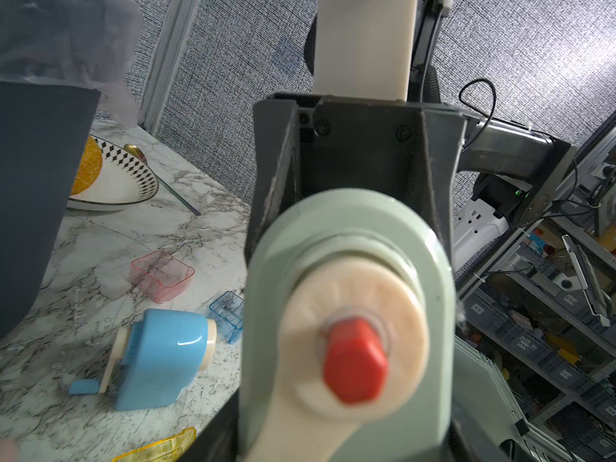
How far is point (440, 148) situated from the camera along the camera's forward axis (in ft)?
0.300

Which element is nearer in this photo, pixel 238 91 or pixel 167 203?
pixel 167 203

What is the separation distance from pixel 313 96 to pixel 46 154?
158 mm

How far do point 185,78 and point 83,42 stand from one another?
0.692 meters

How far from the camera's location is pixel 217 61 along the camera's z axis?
70.2 cm

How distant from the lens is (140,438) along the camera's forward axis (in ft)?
0.800

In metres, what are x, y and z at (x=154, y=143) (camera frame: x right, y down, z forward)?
(-0.370, -0.200, 0.683)

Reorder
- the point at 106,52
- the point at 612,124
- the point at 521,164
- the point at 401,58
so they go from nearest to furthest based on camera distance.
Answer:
1. the point at 401,58
2. the point at 106,52
3. the point at 521,164
4. the point at 612,124

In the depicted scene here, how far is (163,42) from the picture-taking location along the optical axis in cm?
67.8

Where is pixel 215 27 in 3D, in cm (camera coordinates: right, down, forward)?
(-22.5, -47.3, 68.2)

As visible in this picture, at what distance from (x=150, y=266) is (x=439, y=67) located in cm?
69.5

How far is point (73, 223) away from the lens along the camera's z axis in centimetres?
38.2

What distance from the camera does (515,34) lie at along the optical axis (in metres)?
0.526

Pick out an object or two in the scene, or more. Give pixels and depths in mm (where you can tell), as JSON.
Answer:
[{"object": "red hexagonal cap", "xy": [354, 360]}, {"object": "pink tray", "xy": [162, 276], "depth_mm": 385}, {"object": "cream crank", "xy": [354, 331]}]

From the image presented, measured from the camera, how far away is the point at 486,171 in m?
0.326

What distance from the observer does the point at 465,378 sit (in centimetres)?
59.1

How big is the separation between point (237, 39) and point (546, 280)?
100.7 cm
